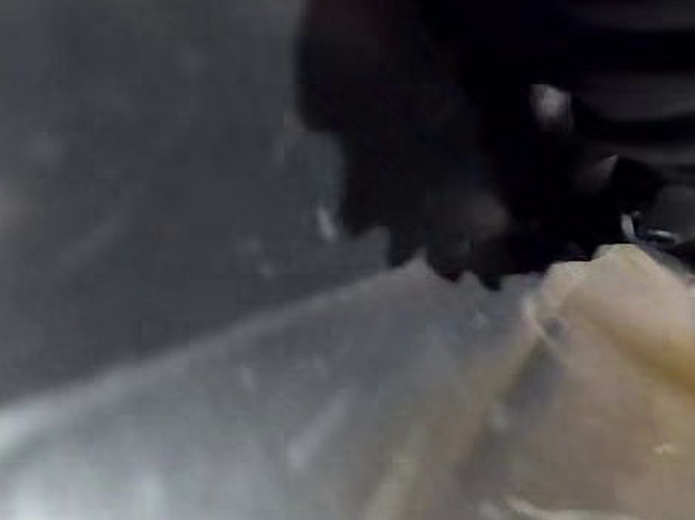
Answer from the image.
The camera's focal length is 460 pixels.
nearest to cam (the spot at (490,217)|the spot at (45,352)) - The spot at (45,352)
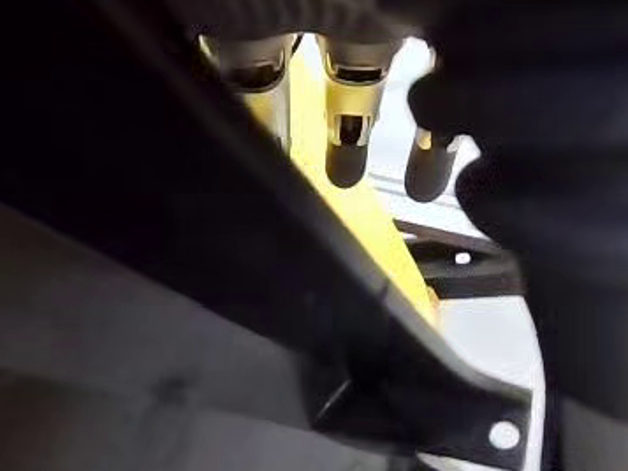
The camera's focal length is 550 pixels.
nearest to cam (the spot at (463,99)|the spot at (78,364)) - The spot at (463,99)
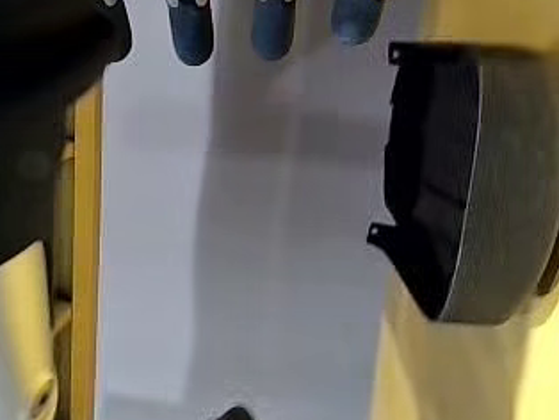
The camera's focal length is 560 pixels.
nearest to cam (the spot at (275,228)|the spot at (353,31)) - The spot at (353,31)
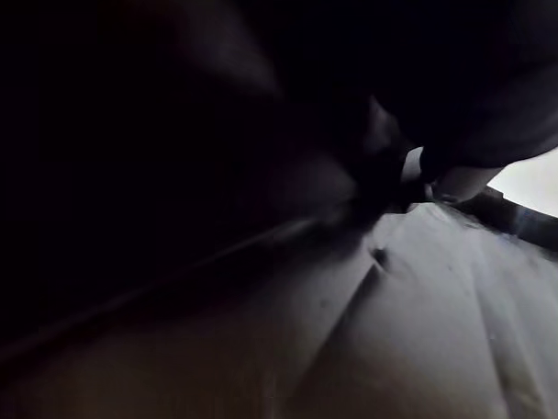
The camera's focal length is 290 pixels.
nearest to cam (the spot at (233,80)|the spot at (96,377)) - The spot at (96,377)
